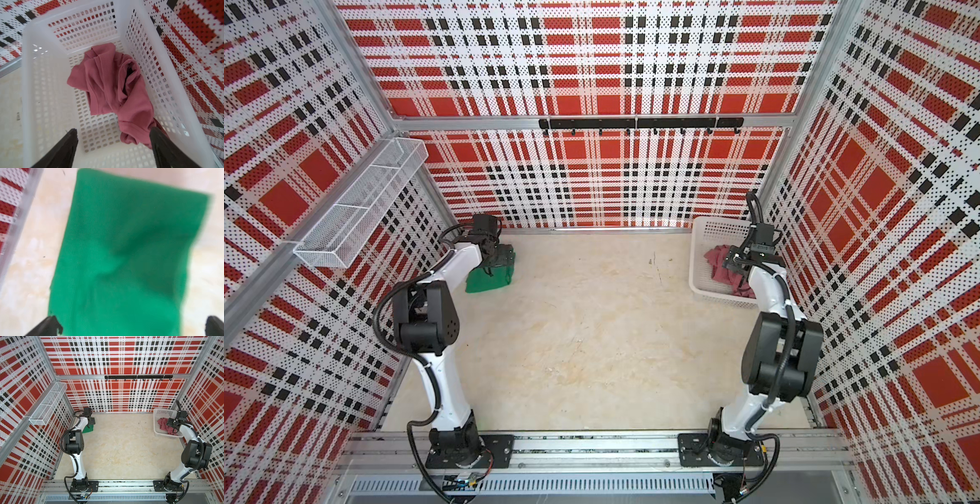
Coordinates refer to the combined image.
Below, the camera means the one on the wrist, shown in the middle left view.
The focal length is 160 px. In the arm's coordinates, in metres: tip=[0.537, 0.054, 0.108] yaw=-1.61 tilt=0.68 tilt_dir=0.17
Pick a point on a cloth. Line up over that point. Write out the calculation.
Cloth: at (122, 256)
Spot straight below the gripper: (137, 309)
Offset right in the picture ≈ -0.015 m
Offset up in the picture ≈ 0.044 m
Picture right, in the arm's axes = (cos(yaw), sin(yaw)) = (cos(-1.61), sin(-1.61)) = (-0.039, -0.999)
Picture up, in the arm's axes = (-sin(yaw), cos(yaw)) = (0.999, -0.039)
Move = offset right × picture right + offset up × picture up = -0.015 × (-0.039, -0.999) + 0.044 × (0.999, -0.039) = (0.045, 0.013) m
Target = tip + move = (0.537, 0.054) + (0.045, 0.013) = (0.582, 0.067) m
Length of the move = √(0.045² + 0.013²) = 0.047 m
Already lined up (within 0.02 m)? 0.047 ≥ 0.02, so no
